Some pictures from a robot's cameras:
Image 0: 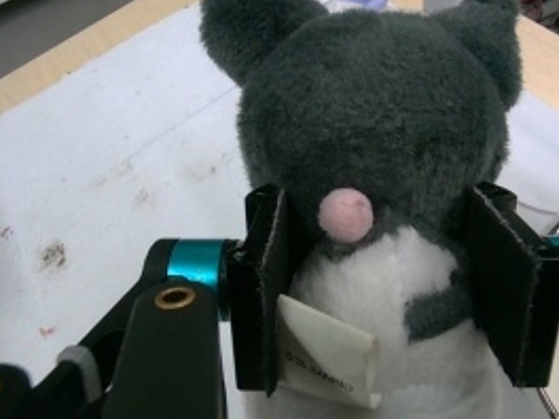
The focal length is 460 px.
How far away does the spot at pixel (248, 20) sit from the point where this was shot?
about 0.097 metres
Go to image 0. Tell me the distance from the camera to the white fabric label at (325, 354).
about 0.076 metres
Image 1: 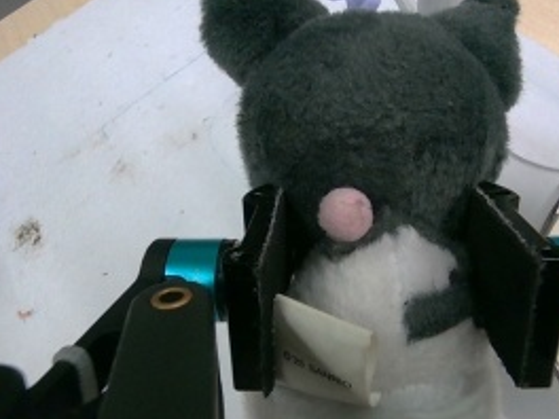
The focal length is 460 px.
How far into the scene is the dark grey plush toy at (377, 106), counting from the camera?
about 0.080 metres
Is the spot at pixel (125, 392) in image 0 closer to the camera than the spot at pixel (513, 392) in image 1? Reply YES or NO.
YES
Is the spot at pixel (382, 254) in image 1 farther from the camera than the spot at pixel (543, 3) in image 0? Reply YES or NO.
NO
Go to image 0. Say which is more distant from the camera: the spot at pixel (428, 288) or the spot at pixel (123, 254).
the spot at pixel (123, 254)
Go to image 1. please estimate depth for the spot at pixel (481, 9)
about 0.098 metres
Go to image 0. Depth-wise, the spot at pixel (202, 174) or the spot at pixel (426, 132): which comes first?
the spot at pixel (426, 132)
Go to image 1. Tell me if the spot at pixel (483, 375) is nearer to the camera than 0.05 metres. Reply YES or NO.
NO
